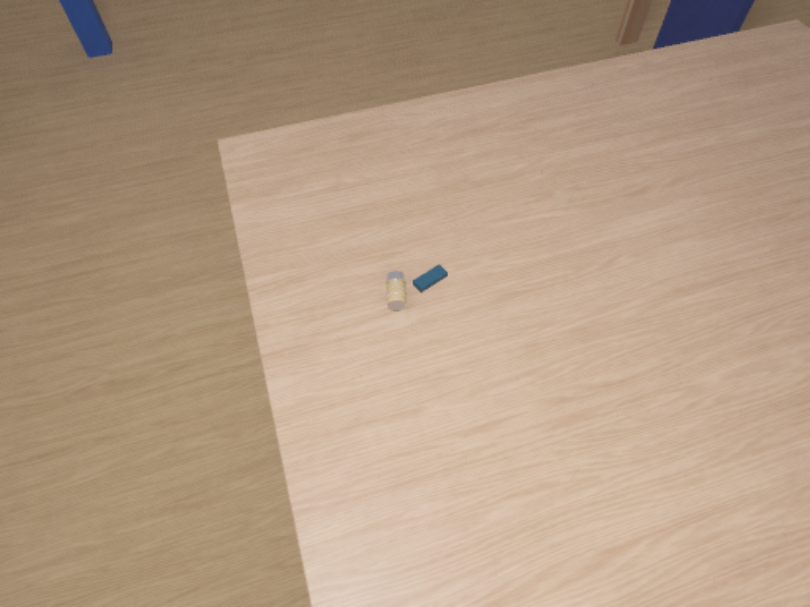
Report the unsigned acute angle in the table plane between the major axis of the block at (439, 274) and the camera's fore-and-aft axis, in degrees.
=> 53
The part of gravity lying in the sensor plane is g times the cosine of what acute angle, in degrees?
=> 56
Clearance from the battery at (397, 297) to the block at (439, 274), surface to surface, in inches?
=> 0.5
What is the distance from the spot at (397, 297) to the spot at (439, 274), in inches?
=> 3.8
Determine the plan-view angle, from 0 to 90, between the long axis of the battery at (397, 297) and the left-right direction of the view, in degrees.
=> 87
